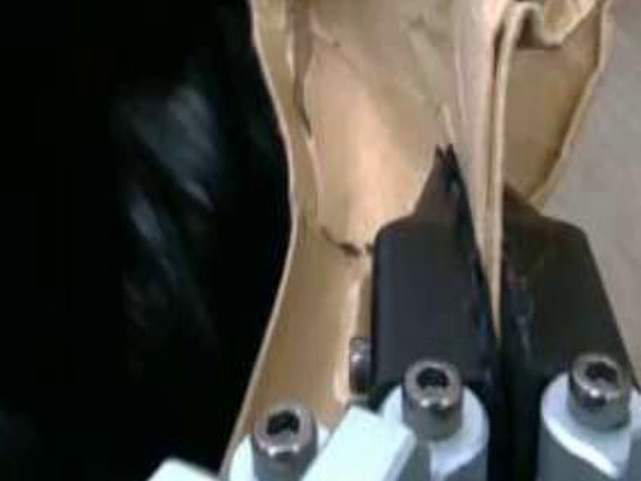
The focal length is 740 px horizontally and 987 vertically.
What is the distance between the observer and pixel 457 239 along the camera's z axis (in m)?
0.121

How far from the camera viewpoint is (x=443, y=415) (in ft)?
0.301

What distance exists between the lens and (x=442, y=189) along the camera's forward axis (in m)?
0.131

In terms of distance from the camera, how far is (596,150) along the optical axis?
0.628 meters
